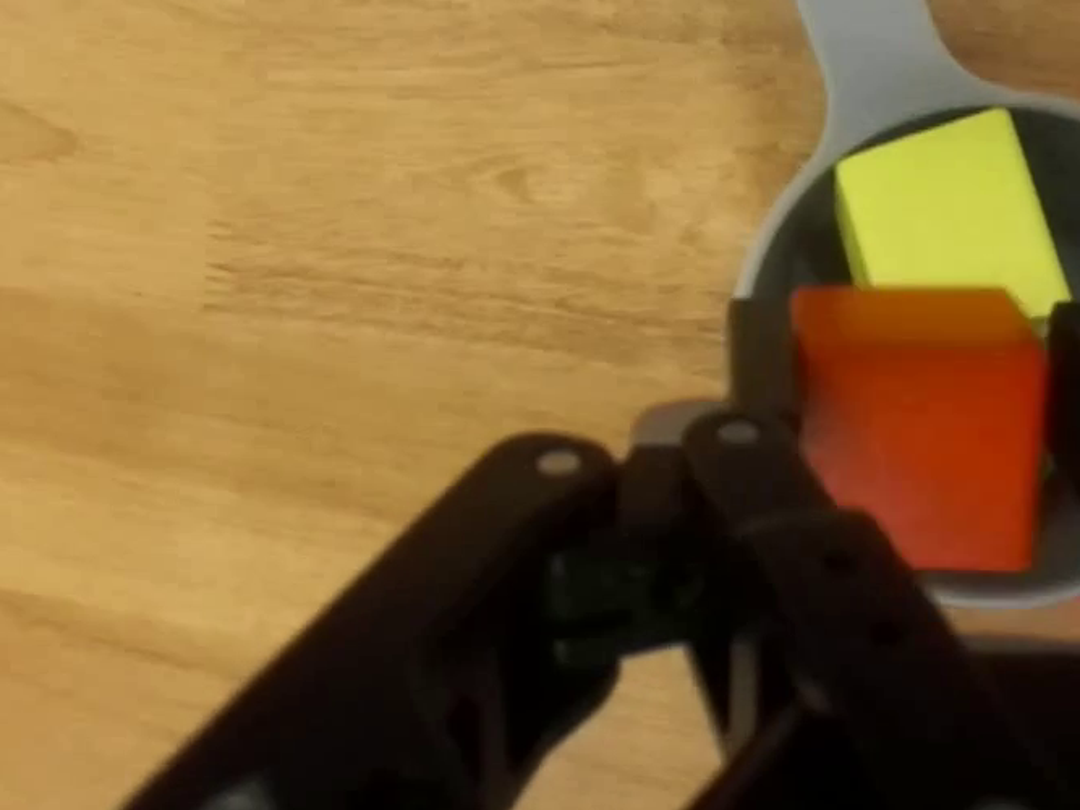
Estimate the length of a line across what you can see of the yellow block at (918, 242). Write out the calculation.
Physical size ≈ 3.2 cm
Edges: (849, 265), (1040, 203)
Size in pixels = √((1040 - 849)² + (265 - 203)²) = 201 px
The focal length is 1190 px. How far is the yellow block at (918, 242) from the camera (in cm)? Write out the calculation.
Distance = focal length × physical size / size in pixels = 1190 × 3.2 / 201 = 18.9 cm
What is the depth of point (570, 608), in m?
0.115
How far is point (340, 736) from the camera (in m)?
0.084
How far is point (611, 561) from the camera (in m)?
0.116
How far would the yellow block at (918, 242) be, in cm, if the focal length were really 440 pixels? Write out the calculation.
Distance = focal length × physical size / size in pixels = 440 × 3.2 / 201 = 7.0 cm
